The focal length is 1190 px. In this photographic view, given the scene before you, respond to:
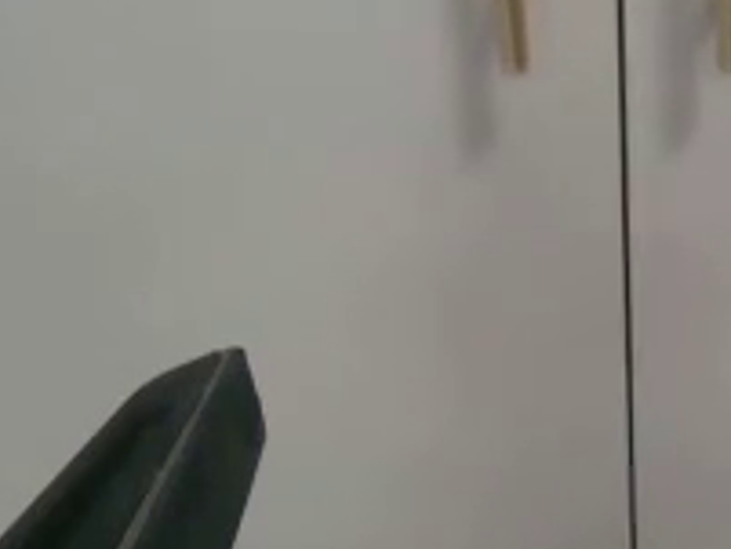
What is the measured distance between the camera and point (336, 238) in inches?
19.26

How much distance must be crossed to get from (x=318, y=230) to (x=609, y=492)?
0.19m

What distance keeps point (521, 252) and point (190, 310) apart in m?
0.14

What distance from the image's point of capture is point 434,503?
56.7cm

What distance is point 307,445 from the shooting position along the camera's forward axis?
21.87 inches

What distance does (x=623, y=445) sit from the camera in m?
0.53

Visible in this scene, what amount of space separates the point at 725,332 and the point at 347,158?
0.17 metres

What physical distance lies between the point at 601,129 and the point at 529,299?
8.4 cm

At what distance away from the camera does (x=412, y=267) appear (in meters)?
0.49

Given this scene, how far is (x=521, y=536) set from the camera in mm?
571

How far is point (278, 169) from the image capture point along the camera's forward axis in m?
0.47

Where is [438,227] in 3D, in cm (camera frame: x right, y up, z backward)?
(3.0, 1.8, -47.8)

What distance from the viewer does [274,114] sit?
18.23 inches

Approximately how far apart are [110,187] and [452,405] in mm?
166

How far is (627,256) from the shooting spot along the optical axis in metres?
0.47

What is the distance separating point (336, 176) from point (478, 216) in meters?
0.06

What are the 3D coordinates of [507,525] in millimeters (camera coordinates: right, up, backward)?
(68, -123, -569)

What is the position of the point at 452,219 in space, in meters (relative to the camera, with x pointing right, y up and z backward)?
(0.035, 0.021, -0.475)
